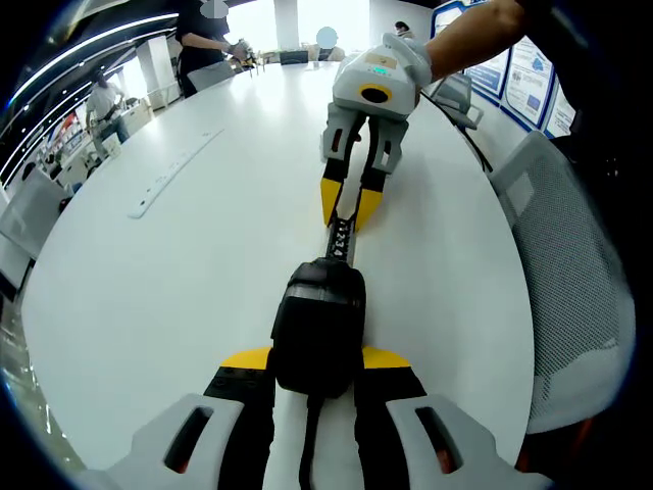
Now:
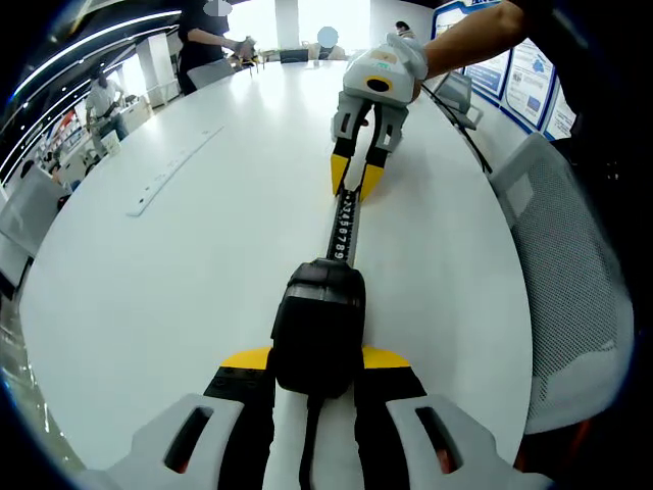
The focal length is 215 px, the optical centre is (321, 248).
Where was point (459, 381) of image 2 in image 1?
[460, 381]
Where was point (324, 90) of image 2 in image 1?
[324, 91]
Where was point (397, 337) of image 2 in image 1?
[397, 337]
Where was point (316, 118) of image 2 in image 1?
[316, 119]
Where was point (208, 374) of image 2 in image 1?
[208, 374]
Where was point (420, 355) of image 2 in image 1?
[420, 355]
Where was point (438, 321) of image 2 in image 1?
[438, 321]
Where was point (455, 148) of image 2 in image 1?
[455, 149]
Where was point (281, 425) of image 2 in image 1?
[281, 424]
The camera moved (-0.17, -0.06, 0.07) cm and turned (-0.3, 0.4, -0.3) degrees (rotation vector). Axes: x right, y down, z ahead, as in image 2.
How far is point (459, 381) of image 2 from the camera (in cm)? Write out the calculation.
In image 1: (460, 381)
Lens distortion: too large to triangulate
Estimated depth ≈ 14.4 cm
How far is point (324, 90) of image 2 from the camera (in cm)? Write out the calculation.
In image 1: (324, 91)
Lens distortion: too large to triangulate
Estimated depth ≈ 59.4 cm
